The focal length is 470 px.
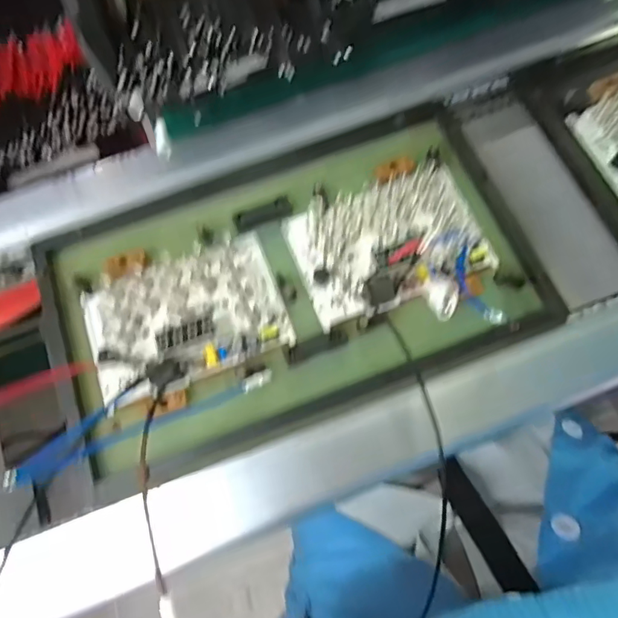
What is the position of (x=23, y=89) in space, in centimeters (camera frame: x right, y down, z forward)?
(-27.9, -21.5, 46.1)

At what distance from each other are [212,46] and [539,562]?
43.7 cm

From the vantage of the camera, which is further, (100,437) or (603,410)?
(603,410)

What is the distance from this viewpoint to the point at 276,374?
322 mm

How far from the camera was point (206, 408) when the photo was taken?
1.025 feet

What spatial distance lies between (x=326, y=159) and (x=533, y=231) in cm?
25.7

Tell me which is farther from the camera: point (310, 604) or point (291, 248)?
point (310, 604)

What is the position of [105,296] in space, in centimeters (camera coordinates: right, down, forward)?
(-14.6, -0.9, 33.9)

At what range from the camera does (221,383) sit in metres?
0.324

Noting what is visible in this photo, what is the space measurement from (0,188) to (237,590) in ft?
2.835

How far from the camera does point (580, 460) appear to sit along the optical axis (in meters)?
0.434

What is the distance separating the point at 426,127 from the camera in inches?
15.08

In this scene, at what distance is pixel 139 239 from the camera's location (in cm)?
36.0

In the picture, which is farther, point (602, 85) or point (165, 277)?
point (602, 85)

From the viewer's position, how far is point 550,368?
40.2 cm

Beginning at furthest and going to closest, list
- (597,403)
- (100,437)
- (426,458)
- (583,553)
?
(597,403)
(426,458)
(583,553)
(100,437)

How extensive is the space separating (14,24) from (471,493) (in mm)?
656

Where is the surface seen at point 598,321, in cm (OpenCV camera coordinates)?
(20.9, 0.9, 34.1)

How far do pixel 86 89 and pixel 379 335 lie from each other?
1.025ft

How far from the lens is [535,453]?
43.3 centimetres

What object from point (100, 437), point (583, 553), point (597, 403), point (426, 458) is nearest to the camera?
point (100, 437)

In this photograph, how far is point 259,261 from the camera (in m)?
0.356

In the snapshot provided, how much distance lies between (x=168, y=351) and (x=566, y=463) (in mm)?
363
